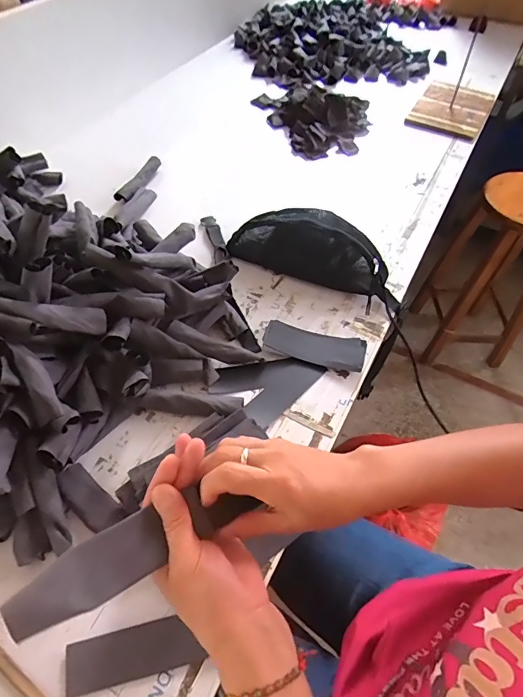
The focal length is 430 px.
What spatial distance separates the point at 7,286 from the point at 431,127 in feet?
3.601

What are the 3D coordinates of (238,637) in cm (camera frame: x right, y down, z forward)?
(-1.6, 19.9, 29.4)

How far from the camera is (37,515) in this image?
0.478 m

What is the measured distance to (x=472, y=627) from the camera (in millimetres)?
295

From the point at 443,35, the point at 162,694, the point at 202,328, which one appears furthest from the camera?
the point at 443,35

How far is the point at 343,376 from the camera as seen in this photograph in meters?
0.643

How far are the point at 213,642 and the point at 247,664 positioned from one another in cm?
2.7

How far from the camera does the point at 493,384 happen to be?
5.143 feet

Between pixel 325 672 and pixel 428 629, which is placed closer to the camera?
pixel 428 629

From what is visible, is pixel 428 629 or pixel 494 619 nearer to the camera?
pixel 494 619

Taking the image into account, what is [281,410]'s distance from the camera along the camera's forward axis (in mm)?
615

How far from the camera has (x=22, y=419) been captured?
48.6 cm

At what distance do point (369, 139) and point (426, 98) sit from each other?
25.9 centimetres

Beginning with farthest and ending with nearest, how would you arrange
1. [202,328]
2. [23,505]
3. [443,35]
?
[443,35]
[202,328]
[23,505]

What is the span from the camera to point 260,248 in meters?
0.787

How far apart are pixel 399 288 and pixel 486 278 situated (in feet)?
3.041

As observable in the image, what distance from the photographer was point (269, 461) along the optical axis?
33.0cm

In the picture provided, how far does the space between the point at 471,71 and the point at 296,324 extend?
98.2 cm

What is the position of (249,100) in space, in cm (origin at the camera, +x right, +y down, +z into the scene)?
(-3.4, -68.8, 118.6)

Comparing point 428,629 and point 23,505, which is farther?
point 23,505

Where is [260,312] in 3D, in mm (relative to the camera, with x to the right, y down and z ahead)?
(-1, -60, 713)

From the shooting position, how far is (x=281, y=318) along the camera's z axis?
71.0cm

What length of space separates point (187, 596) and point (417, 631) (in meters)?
0.221
